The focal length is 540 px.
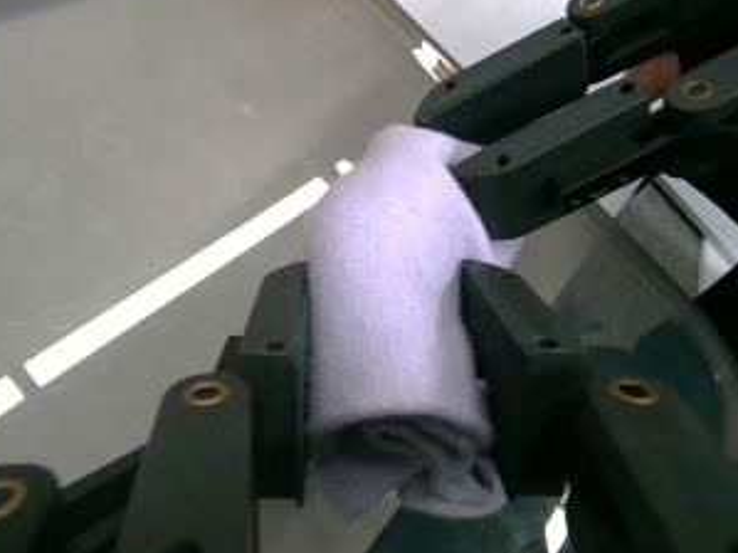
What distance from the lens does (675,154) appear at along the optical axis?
0.108m

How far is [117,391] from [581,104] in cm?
10.8

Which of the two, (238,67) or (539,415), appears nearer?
(539,415)

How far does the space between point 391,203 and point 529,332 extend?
35 millimetres

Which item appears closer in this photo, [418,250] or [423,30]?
[418,250]

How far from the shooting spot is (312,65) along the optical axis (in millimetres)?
162

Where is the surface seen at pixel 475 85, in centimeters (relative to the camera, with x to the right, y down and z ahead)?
(2.5, -4.5, 12.8)

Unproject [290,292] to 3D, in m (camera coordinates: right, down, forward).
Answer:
(-0.013, 0.003, 0.086)

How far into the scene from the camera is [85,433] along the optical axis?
0.093m

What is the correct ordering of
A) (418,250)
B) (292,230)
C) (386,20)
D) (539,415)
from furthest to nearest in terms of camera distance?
(386,20) > (292,230) > (418,250) > (539,415)

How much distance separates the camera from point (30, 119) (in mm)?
116

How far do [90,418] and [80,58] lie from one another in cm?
9.0

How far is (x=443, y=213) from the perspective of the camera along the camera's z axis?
0.098 metres

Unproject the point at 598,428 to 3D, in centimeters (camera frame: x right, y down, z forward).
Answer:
(2.6, 1.7, 6.3)

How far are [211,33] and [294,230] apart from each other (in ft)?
0.220

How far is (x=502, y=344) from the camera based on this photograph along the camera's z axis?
0.250ft

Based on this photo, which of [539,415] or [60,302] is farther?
[60,302]

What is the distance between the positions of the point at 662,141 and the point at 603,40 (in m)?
0.041

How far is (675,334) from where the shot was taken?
0.174 metres

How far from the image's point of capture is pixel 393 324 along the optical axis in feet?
0.269

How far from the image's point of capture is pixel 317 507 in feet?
0.345

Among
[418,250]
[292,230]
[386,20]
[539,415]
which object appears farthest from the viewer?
[386,20]

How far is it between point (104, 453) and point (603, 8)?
0.474 ft
